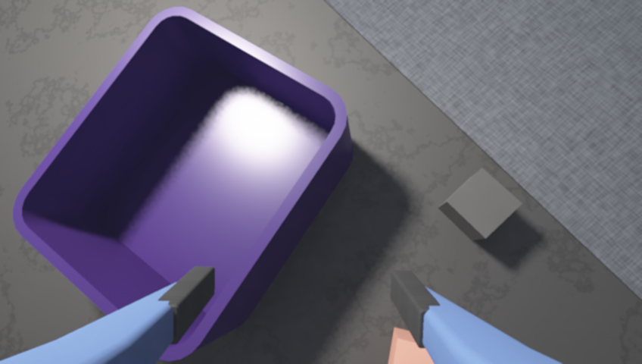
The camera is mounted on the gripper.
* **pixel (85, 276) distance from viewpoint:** 214mm
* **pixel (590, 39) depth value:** 983mm
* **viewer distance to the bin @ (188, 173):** 297mm
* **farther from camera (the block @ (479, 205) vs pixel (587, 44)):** pixel (587, 44)
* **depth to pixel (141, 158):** 302mm
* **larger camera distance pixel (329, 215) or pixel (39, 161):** pixel (39, 161)
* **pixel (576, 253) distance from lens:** 242mm
